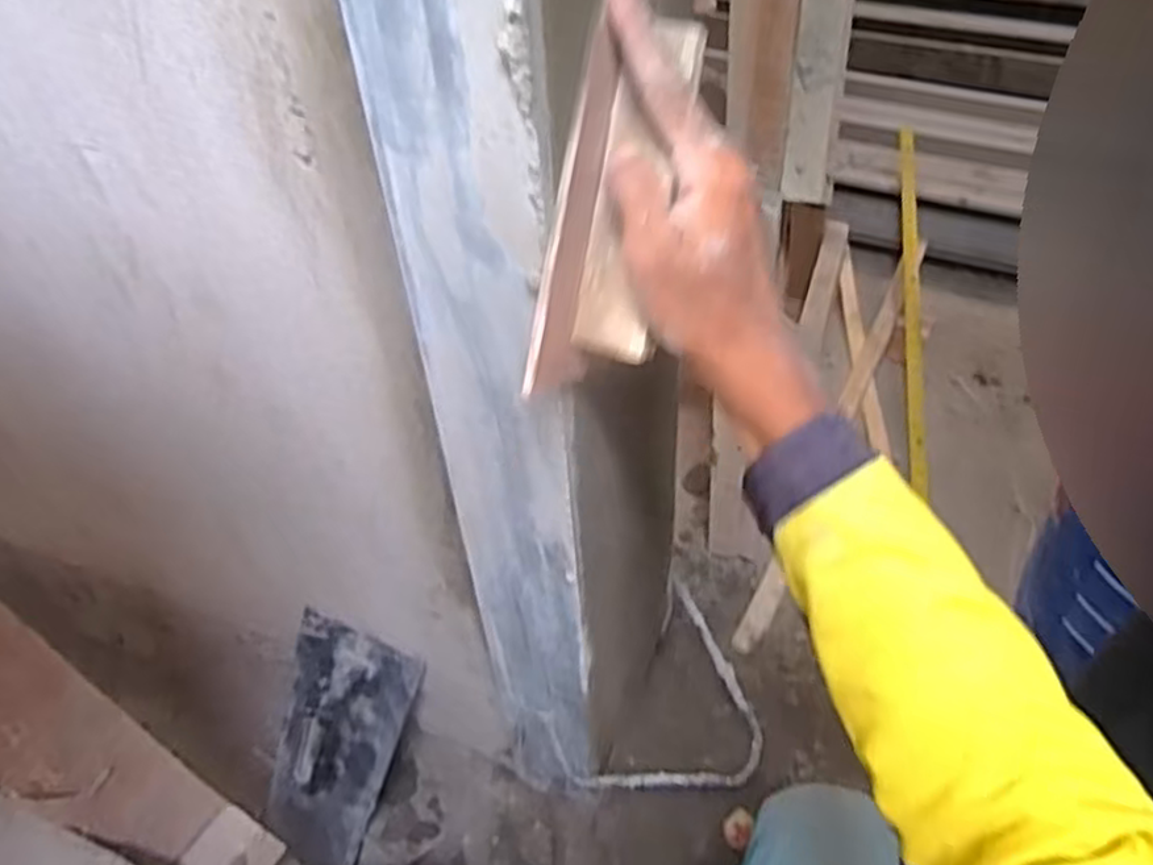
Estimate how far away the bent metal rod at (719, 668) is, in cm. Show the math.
Edges: (676, 575), (676, 791)
Actual size ≈ 19.5 cm
Size in pixels = 791 − 575 = 216 px
Focal length ≈ 880 px
Distance = focal length × actual size ÷ size in pixels = 880 × 19.5 ÷ 216 = 79.4 cm
